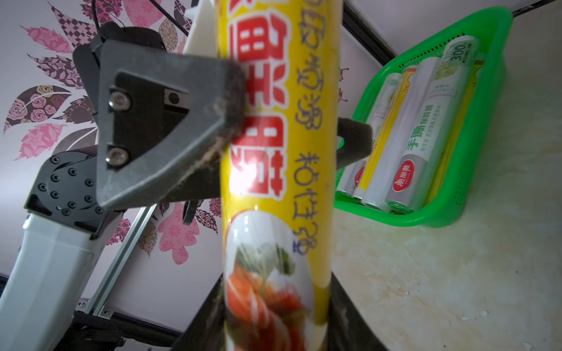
### What's the distance from my viewpoint to point [64, 17]? A rough figure will do. Write numbers in words.
Forty-four centimetres

### Depth of point [385, 143] minus depth of point [118, 180]? A rough figure will do. Write numbers in words.
Thirty-one centimetres

### What's the range from the camera to point [69, 124]? A rough figure will do. Write numbers in words.
Forty-six centimetres

### Distance of point [58, 175] from the lens? A rough figure will do. Write numbers in words.
Seventeen centimetres

### How much distance separates the camera from point [386, 199]? A rough figure will do. Write numbers in words.
Thirty-two centimetres

